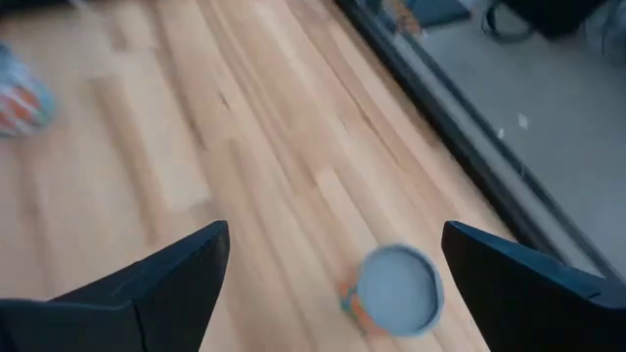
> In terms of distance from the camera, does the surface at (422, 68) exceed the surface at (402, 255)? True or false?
true
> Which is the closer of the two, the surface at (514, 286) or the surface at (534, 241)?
the surface at (514, 286)
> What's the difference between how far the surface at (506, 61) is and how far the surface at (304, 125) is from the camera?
roughly 52.8 in
